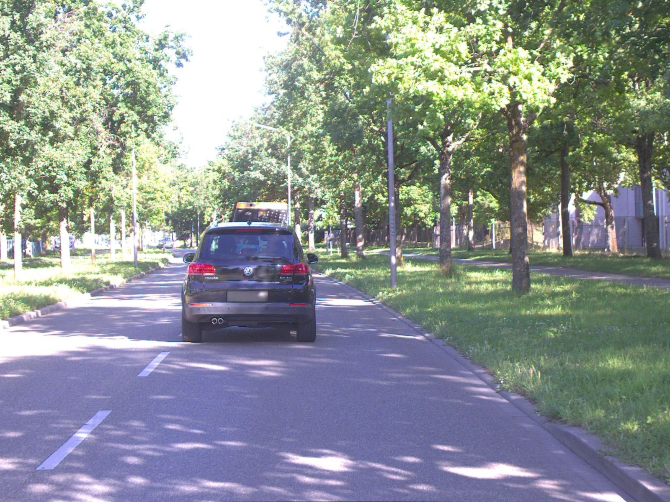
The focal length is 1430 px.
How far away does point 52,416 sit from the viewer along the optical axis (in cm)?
1223

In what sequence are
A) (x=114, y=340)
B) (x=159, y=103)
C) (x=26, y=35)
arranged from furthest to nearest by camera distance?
(x=159, y=103) → (x=26, y=35) → (x=114, y=340)

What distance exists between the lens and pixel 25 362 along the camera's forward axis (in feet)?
59.6

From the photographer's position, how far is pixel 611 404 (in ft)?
36.3

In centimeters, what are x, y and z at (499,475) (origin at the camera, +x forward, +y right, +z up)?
(916, 105, -143)

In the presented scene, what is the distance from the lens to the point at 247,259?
18.5 meters

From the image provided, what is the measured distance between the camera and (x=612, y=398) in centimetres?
1099

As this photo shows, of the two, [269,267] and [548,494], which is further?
[269,267]

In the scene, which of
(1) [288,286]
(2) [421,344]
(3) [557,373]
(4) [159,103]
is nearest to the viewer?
(3) [557,373]

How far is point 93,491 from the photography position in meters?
8.52

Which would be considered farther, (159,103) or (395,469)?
(159,103)

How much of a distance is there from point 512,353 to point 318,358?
7.95ft

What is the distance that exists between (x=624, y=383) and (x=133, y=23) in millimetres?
46797

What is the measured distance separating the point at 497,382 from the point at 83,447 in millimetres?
5577

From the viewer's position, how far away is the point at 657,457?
896cm

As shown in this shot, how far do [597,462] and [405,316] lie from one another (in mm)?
17012

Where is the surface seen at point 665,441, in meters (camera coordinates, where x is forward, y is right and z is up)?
(9.33, 2.15, -1.23)

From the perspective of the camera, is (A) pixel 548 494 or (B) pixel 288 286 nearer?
(A) pixel 548 494

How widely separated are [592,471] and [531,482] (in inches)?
24.6

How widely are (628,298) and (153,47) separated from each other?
1488 inches

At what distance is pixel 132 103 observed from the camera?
55.6 m

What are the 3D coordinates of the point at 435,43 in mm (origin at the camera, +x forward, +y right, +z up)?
(24321, 1699, 3500)

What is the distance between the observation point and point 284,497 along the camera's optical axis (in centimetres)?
838
